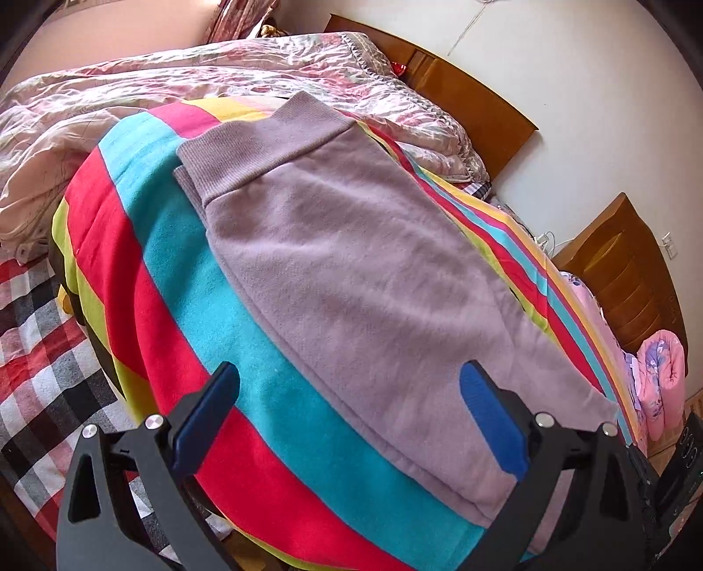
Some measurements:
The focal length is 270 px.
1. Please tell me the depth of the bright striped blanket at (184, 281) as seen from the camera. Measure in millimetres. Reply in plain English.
Relative to the camera, the bright striped blanket at (184, 281) sits at a depth of 138mm.
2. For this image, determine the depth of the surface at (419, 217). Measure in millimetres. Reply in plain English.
Looking through the camera, the surface at (419, 217) is about 204mm away.
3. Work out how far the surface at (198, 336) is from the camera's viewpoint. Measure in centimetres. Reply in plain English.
The z-distance from the camera to the surface at (198, 336) is 12.8cm.
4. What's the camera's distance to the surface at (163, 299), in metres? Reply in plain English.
The surface at (163, 299) is at a depth of 0.129m.
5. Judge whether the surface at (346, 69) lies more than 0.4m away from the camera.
yes
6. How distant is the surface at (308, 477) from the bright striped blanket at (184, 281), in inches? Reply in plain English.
Taking depth into account, the bright striped blanket at (184, 281) and the surface at (308, 477) are 5.0in apart.
